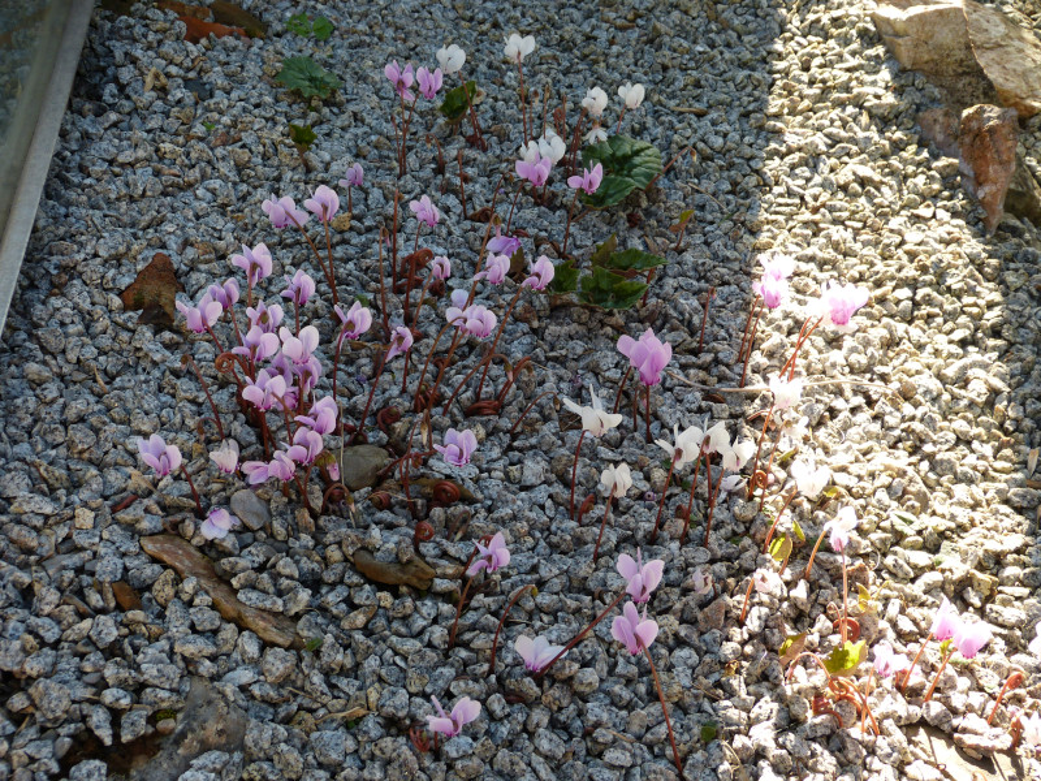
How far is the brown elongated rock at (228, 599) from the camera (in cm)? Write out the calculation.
Edge pixels: (148, 536), (295, 648)
Real size: about 9.9 cm
Size in pixels = sqrt((295 - 148)^2 + (648 - 536)^2) = 185 px
Focal length: about 1680 px
Depth = focal length * real size / size in pixels = 1680 * 9.9 / 185 = 89.9 cm
